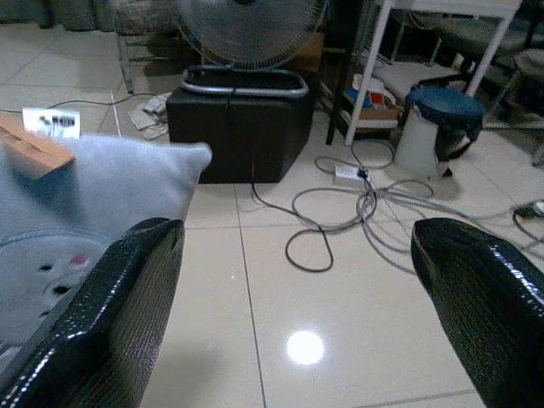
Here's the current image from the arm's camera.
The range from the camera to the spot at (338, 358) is 765 mm.
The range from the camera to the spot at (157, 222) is 93 mm.
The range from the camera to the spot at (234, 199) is 1143 mm.
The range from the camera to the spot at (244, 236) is 1013 mm.
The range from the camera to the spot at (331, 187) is 1245 mm.
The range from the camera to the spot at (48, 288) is 229 mm.
